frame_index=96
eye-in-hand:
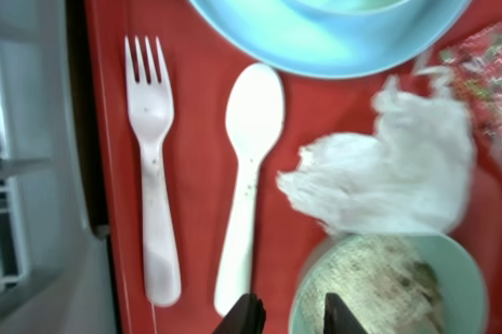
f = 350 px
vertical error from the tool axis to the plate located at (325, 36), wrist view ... Up by 62 mm
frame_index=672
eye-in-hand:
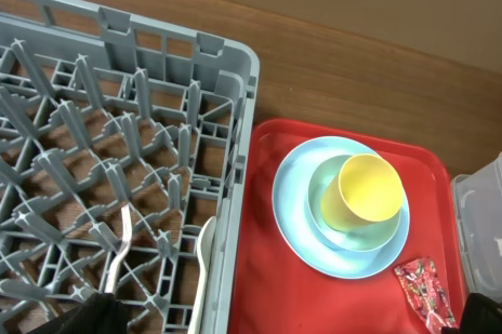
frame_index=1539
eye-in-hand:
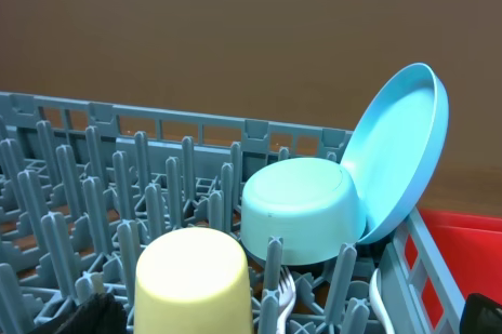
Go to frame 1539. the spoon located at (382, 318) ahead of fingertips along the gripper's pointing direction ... 125 mm
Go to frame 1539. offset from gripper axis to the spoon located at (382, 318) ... Right by 68 mm; down by 134 mm
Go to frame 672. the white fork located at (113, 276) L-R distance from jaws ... Left by 173 mm
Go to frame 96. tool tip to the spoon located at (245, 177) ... 131 mm
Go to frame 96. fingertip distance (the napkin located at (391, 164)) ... 123 mm
